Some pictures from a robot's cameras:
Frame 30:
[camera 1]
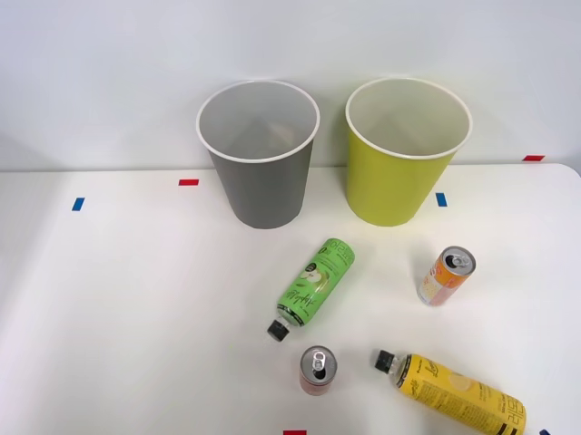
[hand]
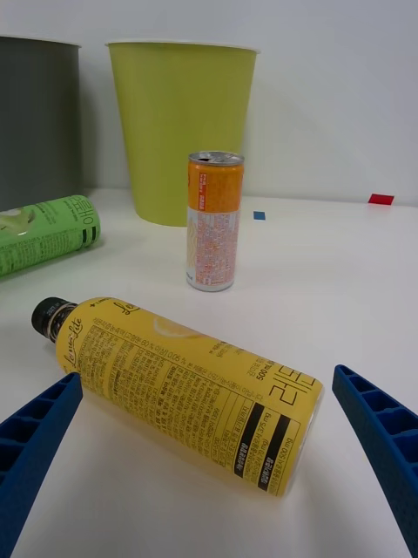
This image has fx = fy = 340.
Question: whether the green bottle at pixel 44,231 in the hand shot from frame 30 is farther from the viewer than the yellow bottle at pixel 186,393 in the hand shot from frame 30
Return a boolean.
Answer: True

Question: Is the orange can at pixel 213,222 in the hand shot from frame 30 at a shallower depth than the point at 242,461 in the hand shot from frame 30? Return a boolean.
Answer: False

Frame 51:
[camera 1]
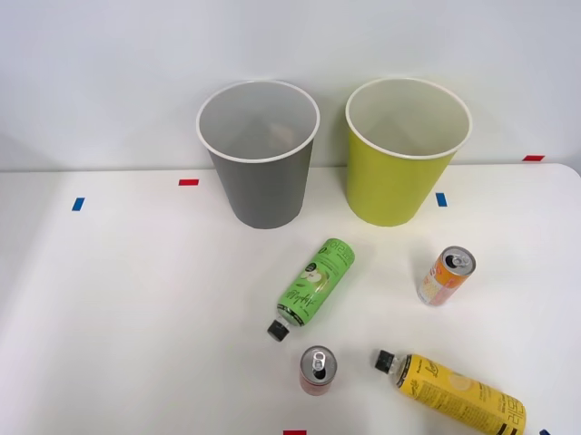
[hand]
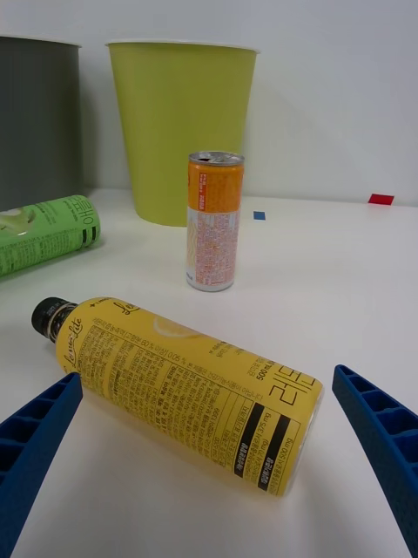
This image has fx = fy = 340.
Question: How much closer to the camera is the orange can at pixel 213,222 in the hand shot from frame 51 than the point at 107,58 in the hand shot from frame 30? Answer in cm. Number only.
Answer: 23

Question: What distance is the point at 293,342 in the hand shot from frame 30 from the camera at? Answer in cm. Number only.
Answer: 30

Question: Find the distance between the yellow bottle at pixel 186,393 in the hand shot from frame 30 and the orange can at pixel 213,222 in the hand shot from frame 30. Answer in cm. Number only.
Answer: 18

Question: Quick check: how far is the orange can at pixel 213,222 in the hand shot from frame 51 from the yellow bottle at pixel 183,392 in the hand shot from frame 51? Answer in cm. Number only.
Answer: 18

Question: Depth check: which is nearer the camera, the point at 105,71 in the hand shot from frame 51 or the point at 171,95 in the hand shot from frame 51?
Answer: point at 171,95 in the hand shot from frame 51

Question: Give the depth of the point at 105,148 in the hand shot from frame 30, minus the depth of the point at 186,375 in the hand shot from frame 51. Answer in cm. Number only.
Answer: 44

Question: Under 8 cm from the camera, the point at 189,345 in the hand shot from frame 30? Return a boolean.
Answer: False

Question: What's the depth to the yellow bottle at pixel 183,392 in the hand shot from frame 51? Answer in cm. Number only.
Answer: 18

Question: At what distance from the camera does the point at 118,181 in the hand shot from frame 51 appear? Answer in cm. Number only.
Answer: 65

